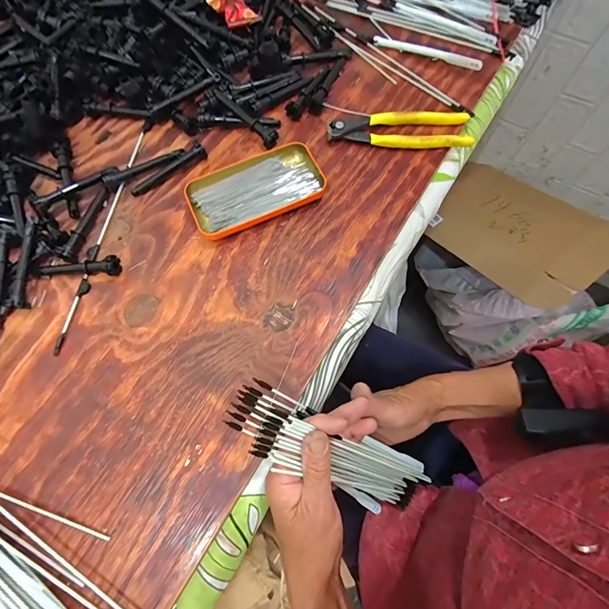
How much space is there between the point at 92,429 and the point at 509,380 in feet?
1.36

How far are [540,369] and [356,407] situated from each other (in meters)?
0.21

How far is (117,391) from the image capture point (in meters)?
0.33

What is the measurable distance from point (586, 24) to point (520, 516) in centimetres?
92.4

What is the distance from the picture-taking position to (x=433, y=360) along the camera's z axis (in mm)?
561

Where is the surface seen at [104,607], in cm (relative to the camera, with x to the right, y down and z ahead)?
(-15.2, 22.9, 27.0)

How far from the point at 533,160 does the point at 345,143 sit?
84.1 cm

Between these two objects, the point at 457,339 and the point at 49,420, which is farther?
the point at 457,339

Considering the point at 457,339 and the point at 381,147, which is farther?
the point at 457,339

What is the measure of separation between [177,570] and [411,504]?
290 mm

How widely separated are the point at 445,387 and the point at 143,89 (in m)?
0.51

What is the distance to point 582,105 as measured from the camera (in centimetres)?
84.3

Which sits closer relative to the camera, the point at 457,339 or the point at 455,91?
the point at 455,91

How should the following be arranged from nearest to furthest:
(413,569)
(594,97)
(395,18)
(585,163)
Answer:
1. (413,569)
2. (395,18)
3. (594,97)
4. (585,163)

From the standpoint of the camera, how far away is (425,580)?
0.38 metres

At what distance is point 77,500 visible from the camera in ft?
1.00

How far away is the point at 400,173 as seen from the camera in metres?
0.42

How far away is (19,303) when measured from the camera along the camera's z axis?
1.151 ft

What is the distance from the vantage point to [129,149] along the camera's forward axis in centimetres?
44.1

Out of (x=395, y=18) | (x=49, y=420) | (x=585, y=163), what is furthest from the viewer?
(x=585, y=163)

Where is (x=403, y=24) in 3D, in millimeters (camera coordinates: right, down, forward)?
(138, -391, 511)

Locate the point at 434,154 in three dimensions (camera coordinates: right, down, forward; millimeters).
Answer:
(153, -177, 429)

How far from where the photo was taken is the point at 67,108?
1.435 ft
